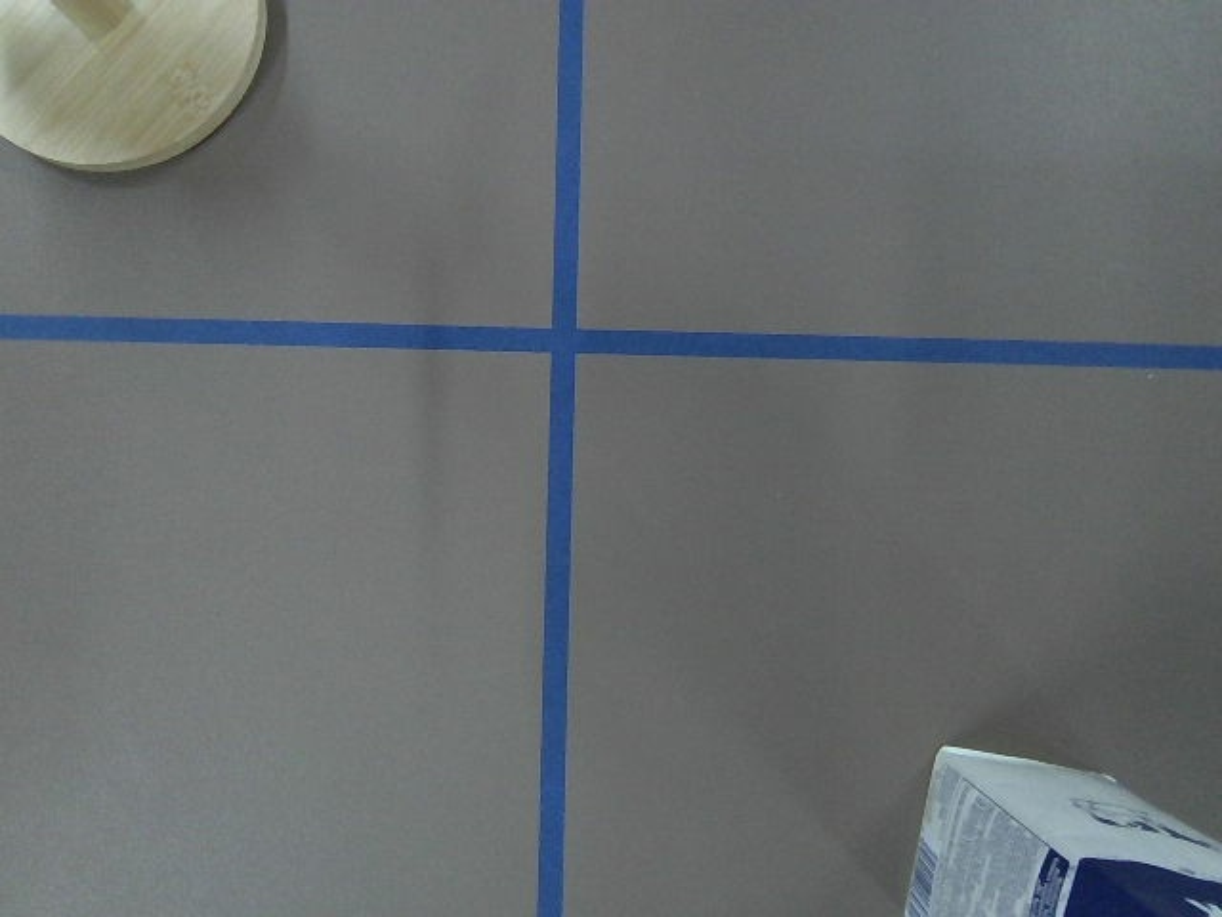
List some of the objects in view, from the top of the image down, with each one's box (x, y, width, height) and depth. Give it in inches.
round wooden stand: [0, 0, 267, 172]; 14.2 in
white and blue box: [905, 747, 317, 170]; 11.7 in

